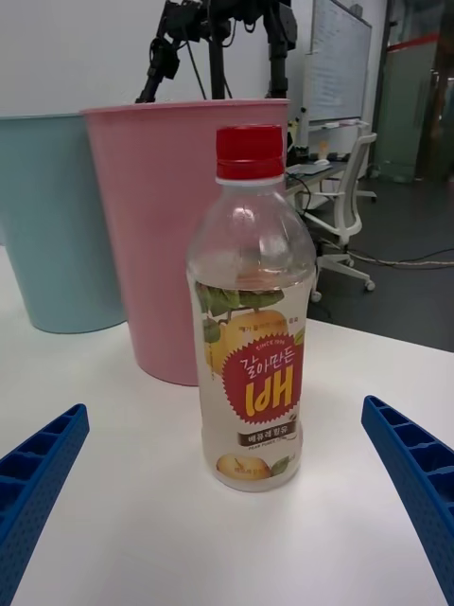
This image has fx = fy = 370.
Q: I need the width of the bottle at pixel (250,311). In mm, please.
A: 59mm
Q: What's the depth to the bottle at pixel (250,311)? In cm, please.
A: 17.4cm
